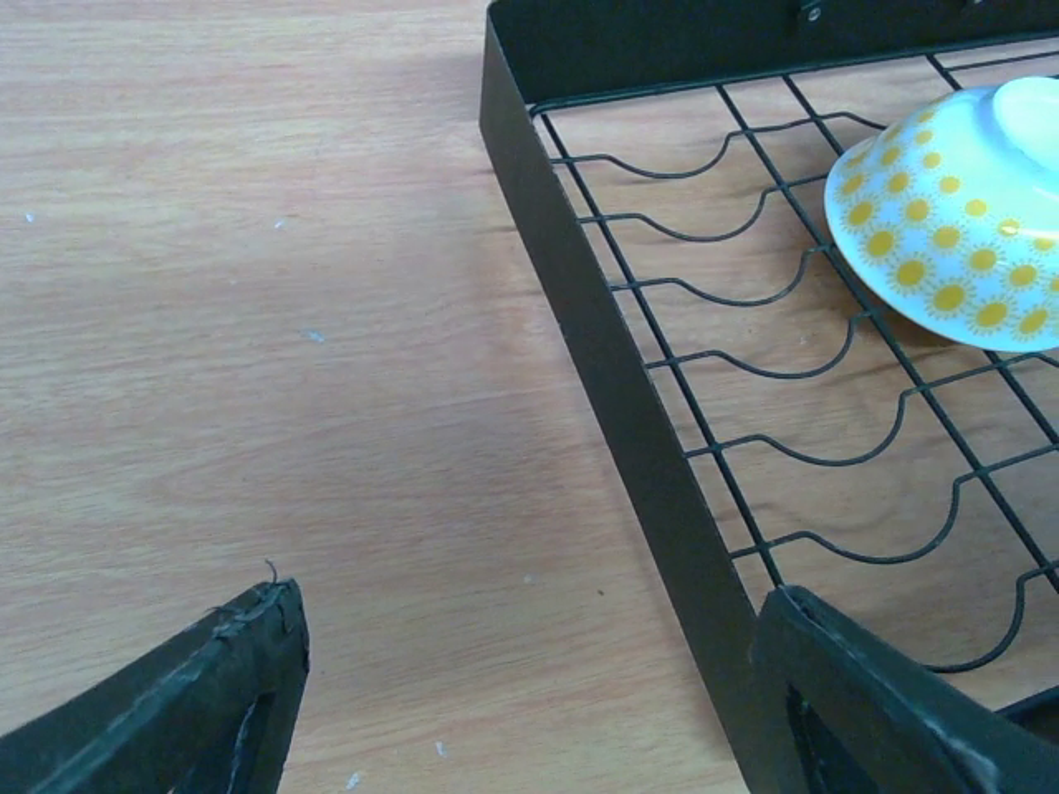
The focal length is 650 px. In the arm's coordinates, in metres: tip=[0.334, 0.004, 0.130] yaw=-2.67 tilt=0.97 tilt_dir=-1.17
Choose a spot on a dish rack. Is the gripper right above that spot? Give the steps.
Dish rack: pixel (575, 58)
Where the gripper would land: (489, 693)
Gap right in the picture ~ 0.024 m
Gap up in the picture ~ 0.248 m
Picture right, in the arm's axes = (cos(yaw), sin(yaw)) = (cos(-2.67), sin(-2.67)) = (-0.891, -0.454)
Picture up, in the arm's axes = (-sin(yaw), cos(yaw)) = (0.454, -0.891)
Move = gap right * picture right + gap up * picture up = 0.024 * (-0.891, -0.454) + 0.248 * (0.454, -0.891) = (0.091, -0.232) m
Goal = tip + move = (0.334, 0.004) + (0.091, -0.232) = (0.425, -0.228) m
Length of the move = sqrt(0.091**2 + (-0.232)**2) = 0.249 m
Lined up (within 0.02 m)? 0.249 >= 0.02, so no
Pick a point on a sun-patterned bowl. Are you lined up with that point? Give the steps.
Sun-patterned bowl: pixel (943, 202)
Where the gripper would land: (489, 693)
Gap right in the picture ~ 0.156 m
Gap up in the picture ~ 0.162 m
Picture right, in the arm's axes = (cos(yaw), sin(yaw)) = (cos(-2.67), sin(-2.67)) = (-0.891, -0.454)
Picture up, in the arm's axes = (-sin(yaw), cos(yaw)) = (0.454, -0.891)
Move = gap right * picture right + gap up * picture up = 0.156 * (-0.891, -0.454) + 0.162 * (0.454, -0.891) = (-0.065, -0.215) m
Goal = tip + move = (0.334, 0.004) + (-0.065, -0.215) = (0.269, -0.211) m
Length of the move = sqrt((-0.065)**2 + (-0.215)**2) = 0.225 m
Lined up (within 0.02 m)? 0.225 >= 0.02, so no
